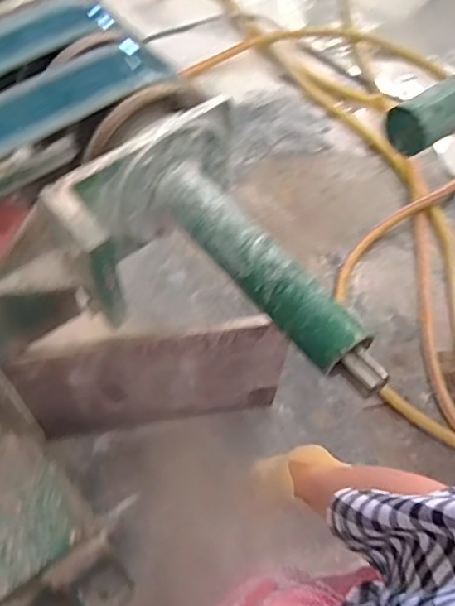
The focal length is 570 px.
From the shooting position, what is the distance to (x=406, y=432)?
55.15 inches

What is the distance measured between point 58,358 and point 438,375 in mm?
982

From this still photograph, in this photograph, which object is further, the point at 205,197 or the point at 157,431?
the point at 157,431

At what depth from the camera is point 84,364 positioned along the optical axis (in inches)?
42.27

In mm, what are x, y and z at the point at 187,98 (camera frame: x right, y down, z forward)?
(-70, -332, 985)

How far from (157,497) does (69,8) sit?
3.437 feet

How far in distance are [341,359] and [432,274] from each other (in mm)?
992

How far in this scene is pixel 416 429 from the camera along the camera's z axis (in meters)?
1.398

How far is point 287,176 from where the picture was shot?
6.139 ft

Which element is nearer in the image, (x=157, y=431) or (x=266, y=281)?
(x=266, y=281)

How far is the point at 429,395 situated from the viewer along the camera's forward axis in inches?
57.40

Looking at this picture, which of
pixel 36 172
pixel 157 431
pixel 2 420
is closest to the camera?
pixel 36 172

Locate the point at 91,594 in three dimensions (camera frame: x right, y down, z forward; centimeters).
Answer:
(-29.6, 63.3, 115.2)

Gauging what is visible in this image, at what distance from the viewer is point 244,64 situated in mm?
2114

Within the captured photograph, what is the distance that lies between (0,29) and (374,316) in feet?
3.666

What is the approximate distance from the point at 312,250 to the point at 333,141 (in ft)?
1.403

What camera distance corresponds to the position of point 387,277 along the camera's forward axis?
67.89 inches

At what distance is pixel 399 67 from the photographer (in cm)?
228.4

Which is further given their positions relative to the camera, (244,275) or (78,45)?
(78,45)

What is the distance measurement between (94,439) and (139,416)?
18.6cm

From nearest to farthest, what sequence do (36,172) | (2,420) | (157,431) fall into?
1. (36,172)
2. (2,420)
3. (157,431)

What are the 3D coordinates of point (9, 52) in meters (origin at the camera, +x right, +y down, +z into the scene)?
(-0.358, -0.400, 0.956)

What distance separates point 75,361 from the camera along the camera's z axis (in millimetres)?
1060
